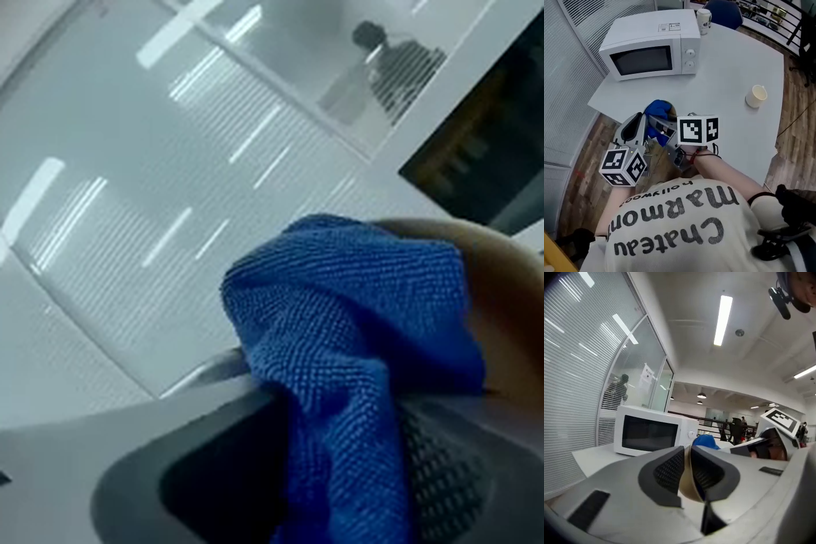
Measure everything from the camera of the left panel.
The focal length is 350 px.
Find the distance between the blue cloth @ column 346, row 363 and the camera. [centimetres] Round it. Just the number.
9
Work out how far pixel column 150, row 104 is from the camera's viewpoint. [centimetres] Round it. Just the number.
105
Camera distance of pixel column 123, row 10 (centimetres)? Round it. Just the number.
104
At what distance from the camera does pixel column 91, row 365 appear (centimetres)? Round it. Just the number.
113
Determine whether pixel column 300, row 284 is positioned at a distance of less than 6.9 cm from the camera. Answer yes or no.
No
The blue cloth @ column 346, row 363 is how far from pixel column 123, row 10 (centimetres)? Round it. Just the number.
147
